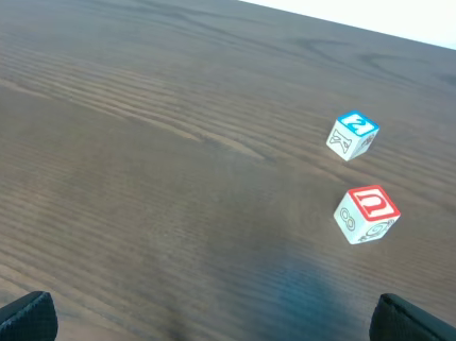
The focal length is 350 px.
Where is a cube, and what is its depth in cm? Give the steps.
Pixel: (355, 130)
Opposite edges: (338, 153), (366, 116)
Span in the image = sqrt((366 - 338)**2 + (153 - 116)**2) = 46 px
Physical span ~ 4.2 cm
Distance = focal length * physical span / span in the image = 350 * 4.2 / 46 = 32.0 cm
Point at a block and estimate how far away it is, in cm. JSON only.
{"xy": [368, 214], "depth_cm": 24.5}
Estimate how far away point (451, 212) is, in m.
0.294
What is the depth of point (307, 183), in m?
0.301
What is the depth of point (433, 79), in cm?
44.5
